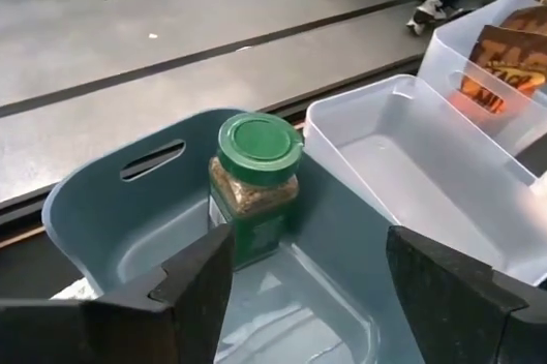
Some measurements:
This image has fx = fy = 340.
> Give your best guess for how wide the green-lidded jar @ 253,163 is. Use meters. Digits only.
0.050
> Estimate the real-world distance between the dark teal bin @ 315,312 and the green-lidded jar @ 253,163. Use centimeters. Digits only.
12.7
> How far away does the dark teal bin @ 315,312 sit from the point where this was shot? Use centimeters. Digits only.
23.5
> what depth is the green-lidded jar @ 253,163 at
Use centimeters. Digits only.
16.9
